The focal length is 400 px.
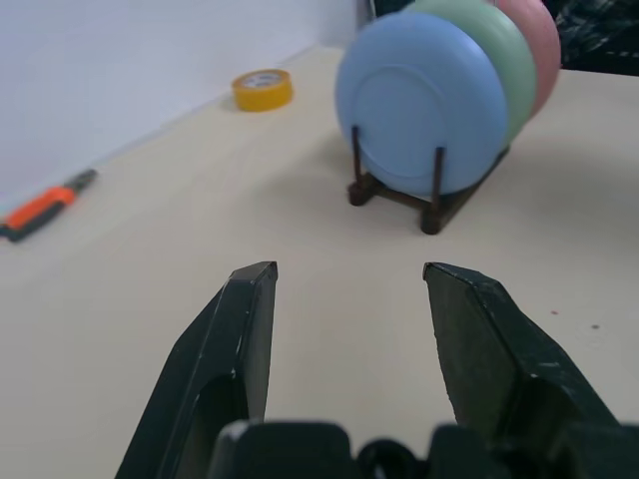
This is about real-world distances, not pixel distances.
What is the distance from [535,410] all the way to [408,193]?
0.365m

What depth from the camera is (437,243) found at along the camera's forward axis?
388 millimetres

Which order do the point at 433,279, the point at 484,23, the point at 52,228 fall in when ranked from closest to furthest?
1. the point at 433,279
2. the point at 484,23
3. the point at 52,228

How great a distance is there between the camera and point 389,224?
1.366 ft

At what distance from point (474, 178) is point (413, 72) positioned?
0.376 feet

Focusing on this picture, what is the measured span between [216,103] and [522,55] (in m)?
0.542

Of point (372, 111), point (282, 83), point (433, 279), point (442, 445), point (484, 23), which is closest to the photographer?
point (442, 445)

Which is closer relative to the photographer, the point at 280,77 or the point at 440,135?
the point at 440,135

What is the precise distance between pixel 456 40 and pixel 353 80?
9.8 cm

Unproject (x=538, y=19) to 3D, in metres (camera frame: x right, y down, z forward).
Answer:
(0.206, -0.209, 0.366)

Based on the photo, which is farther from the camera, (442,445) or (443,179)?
(443,179)

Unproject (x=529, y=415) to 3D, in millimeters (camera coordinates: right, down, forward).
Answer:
(35, 29, 65)

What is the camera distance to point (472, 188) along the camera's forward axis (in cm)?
42.9

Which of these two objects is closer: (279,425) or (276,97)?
(279,425)

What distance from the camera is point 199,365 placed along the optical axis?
6.2 cm

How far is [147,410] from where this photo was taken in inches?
2.38

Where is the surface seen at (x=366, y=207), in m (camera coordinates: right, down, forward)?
(0.052, -0.038, 0.442)

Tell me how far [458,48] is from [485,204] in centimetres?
17.4

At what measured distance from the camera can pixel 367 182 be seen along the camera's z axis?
0.442 meters

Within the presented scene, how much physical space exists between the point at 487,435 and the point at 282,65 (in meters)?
0.866

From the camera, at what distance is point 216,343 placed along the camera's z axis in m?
0.064

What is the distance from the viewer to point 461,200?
411mm

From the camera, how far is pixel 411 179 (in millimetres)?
394
